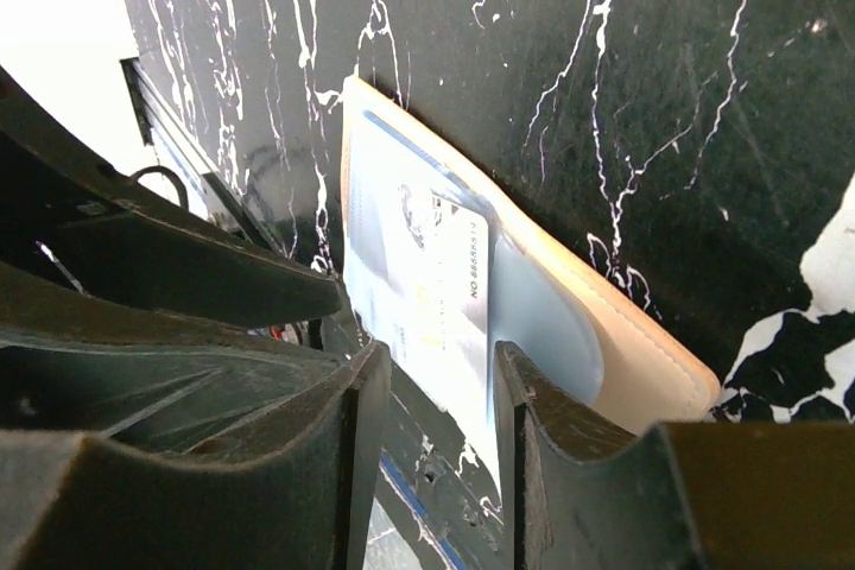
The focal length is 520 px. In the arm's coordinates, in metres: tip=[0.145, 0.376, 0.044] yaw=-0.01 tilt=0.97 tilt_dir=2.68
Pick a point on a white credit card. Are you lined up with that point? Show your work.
White credit card: at (417, 238)
Where the gripper would land if lowered vertically: (494, 326)
Offset right in the picture ~ -0.039 m
Offset up in the picture ~ 0.017 m
Picture right, in the arm's axes = (cos(yaw), sin(yaw)) = (cos(-0.01), sin(-0.01)) = (1.000, -0.010)
Picture up, in the arm's axes = (-sin(yaw), cos(yaw)) = (0.010, 1.000)
Move = offset right * picture right + offset up * picture up = -0.039 * (1.000, -0.010) + 0.017 * (0.010, 1.000) = (-0.039, 0.017) m
Goal = tip + move = (0.145, 0.376) + (-0.039, 0.017) = (0.106, 0.393) m
Length of the move = sqrt((-0.039)**2 + 0.017**2) = 0.043 m
Lined up (within 0.02 m)? 0.043 >= 0.02, so no
